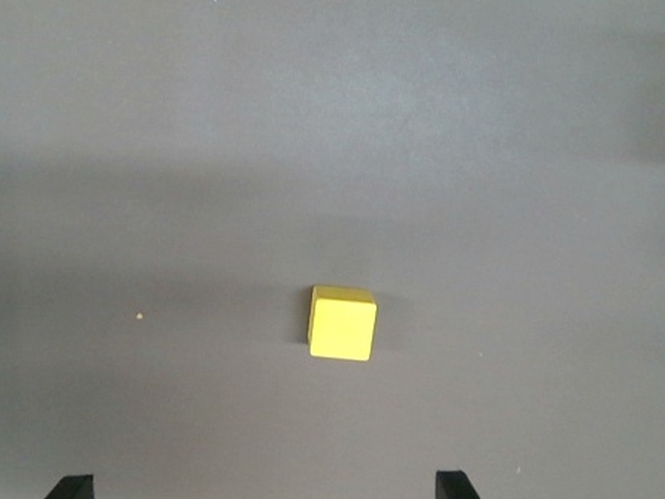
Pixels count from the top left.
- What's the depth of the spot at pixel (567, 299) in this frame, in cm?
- Approx. 52.9 centimeters.
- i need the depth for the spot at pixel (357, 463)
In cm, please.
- Approx. 54.8 centimeters.
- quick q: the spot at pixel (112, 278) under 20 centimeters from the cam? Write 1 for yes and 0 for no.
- 0
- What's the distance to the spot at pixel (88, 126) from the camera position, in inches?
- Approx. 18.5 inches.
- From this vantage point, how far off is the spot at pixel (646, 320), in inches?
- Approx. 21.2 inches.
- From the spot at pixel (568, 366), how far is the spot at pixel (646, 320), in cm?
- Approx. 8.1 centimeters.
